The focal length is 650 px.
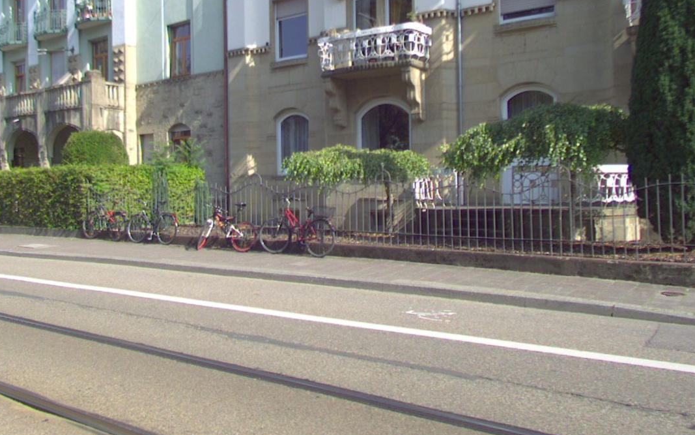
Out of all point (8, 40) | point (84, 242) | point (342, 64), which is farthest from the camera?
point (8, 40)

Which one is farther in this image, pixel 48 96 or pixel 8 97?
pixel 8 97

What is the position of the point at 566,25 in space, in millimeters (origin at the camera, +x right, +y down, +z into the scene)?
(5173, -4481, 16077)

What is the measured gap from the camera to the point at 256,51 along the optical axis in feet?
69.1

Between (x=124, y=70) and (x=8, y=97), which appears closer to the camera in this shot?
(x=124, y=70)

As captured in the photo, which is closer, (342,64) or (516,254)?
(516,254)

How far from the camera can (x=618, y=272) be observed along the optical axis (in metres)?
9.95

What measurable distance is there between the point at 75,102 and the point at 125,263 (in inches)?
529

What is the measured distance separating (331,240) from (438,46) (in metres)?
6.57

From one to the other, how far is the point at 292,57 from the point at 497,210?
12698 mm

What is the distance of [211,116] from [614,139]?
14.5 metres

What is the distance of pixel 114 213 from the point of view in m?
16.1

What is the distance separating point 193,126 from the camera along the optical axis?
22768 mm

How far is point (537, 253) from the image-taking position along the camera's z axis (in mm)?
11088

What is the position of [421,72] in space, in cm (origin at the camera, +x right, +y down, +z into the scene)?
(195, -376, 1751)

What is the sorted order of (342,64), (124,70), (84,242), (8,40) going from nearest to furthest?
(84,242)
(342,64)
(124,70)
(8,40)

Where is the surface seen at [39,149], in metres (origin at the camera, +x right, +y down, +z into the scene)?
(-12.31, -2.60, 24.60)

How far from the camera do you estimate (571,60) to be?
16042mm

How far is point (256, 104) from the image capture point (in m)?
21.2

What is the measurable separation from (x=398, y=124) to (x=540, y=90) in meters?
7.43

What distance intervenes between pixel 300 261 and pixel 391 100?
7.58 meters

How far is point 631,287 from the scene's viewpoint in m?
9.59

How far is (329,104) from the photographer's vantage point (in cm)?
1873
